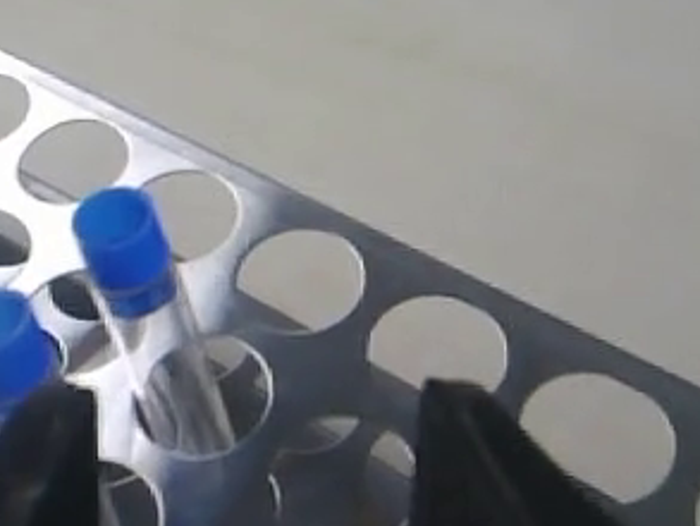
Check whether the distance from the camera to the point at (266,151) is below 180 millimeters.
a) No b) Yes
a)
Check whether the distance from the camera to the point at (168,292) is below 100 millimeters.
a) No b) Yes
a)
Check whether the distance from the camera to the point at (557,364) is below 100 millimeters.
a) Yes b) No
b)
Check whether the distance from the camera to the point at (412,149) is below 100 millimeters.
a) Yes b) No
b)
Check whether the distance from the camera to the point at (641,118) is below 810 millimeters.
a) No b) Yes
b)
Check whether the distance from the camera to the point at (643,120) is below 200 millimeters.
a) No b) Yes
a)
